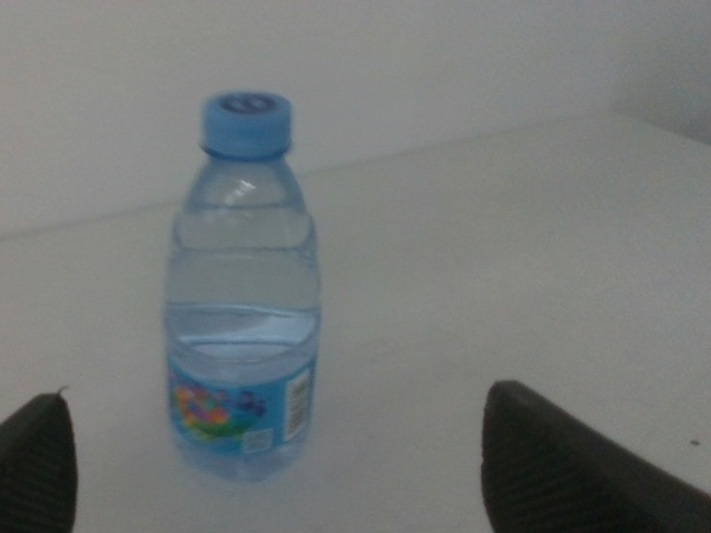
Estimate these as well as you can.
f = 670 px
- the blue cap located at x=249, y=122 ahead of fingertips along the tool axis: 113 mm
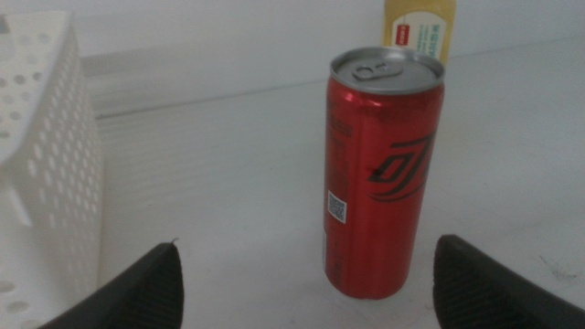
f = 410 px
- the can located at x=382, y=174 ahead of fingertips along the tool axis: 81 mm
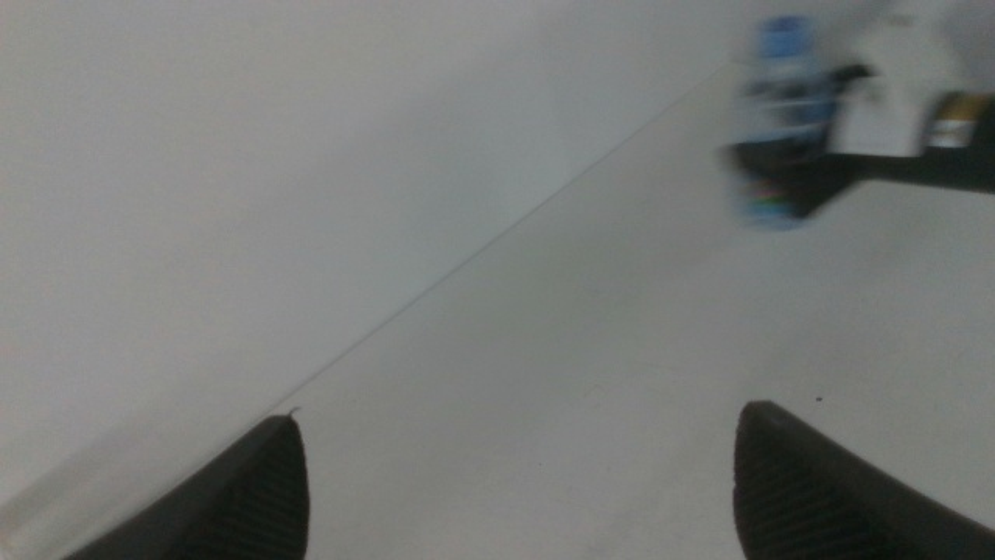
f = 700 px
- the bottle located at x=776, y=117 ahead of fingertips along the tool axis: 385 mm
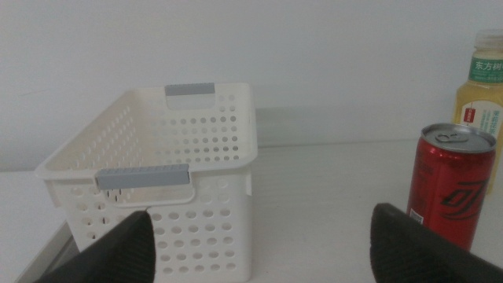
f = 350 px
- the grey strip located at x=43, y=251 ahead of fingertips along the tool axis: 236 mm
